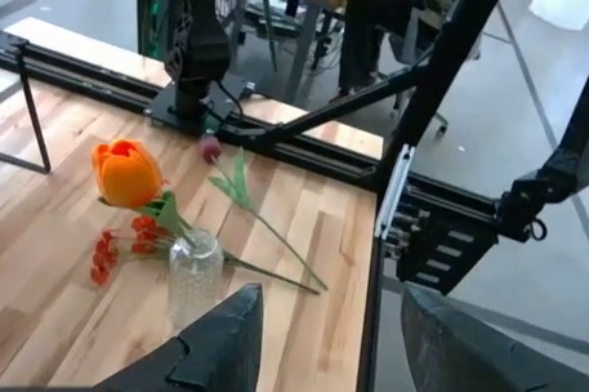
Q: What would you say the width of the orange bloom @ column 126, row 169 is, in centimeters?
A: Approximately 3 centimeters
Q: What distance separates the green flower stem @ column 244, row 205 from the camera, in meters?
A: Approximately 0.64 meters
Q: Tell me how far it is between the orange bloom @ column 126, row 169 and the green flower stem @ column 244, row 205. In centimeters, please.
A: Approximately 42 centimeters
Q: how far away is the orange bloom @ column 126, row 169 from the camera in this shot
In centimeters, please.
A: Approximately 22 centimeters
